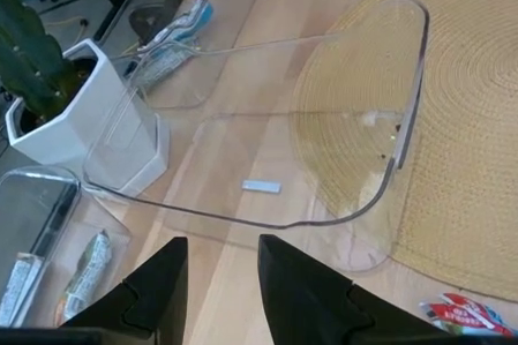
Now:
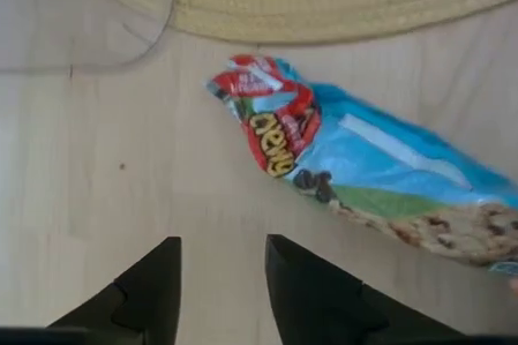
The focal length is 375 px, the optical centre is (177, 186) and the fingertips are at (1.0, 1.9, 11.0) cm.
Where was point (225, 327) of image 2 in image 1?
out of view
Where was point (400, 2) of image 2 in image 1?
out of view
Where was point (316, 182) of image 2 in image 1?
out of view
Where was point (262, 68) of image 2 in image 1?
[474, 309]
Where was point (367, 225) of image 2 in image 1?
out of view
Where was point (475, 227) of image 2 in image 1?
out of view
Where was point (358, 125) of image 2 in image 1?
out of view
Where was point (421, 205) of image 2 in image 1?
out of view
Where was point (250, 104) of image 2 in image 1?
[460, 329]
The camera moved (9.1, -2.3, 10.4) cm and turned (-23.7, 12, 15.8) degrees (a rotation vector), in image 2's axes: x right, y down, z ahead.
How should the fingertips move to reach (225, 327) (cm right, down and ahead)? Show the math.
Same point in image 1: out of view, so can't triangulate
Depth ≈ 16.5 cm
Right of the camera = (x − centre x) × depth / focal length = (225 − 177) × 16.5 / 375 = 2.1 cm
Down from the camera = (y − centre y) × depth / focal length = (327 − 186) × 16.5 / 375 = 6.2 cm
From the fingertips = (right, down, depth) − fingertips = (2.1, 6.2, 16.5) − (1.0, 1.9, 11.0) = (1.1, 4.3, 5.5) cm
Between the fingers? no
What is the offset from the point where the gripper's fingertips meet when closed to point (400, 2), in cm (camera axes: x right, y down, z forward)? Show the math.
Same point in image 1: out of view, so can't triangulate
Depth ≈ 14.1 cm
Right of the camera = (x − centre x) × depth / focal length = (400 − 177) × 14.1 / 375 = 8.4 cm
Down from the camera = (y − centre y) × depth / focal length = (2 − 186) × 14.1 / 375 = -6.9 cm
From the fingertips = (right, down, depth) − fingertips = (8.4, -6.9, 14.1) − (1.0, 1.9, 11.0) = (7.4, -8.8, 3.1) cm
Between the fingers? no
